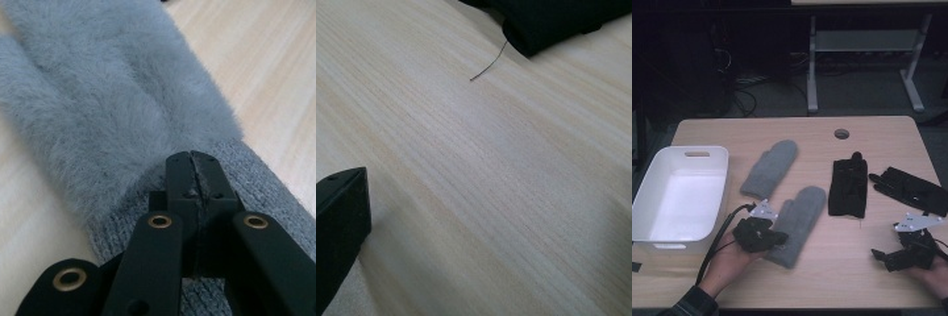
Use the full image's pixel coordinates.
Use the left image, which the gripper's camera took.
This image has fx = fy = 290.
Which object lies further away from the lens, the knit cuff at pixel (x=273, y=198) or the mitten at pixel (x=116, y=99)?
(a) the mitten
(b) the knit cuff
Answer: (a) the mitten
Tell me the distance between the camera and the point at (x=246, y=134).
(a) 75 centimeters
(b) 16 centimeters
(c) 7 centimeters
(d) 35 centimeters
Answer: (b) 16 centimeters
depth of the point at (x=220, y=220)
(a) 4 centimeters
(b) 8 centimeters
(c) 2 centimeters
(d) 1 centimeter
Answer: (b) 8 centimeters
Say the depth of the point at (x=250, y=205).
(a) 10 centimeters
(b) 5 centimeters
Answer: (a) 10 centimeters
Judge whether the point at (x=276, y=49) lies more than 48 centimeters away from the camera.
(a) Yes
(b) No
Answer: (b) No
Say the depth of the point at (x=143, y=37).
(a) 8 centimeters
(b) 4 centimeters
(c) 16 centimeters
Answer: (c) 16 centimeters
